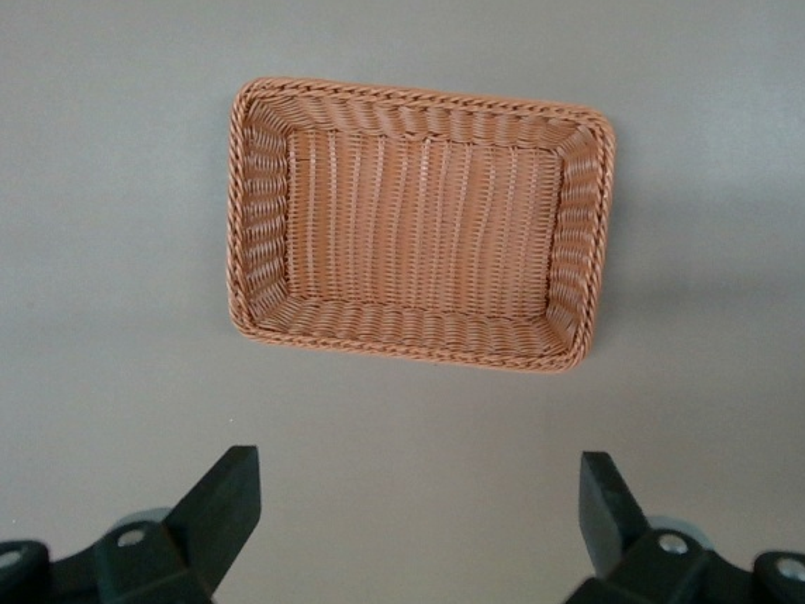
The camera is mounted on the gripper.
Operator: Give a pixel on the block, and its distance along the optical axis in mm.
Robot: I can't spot any block.
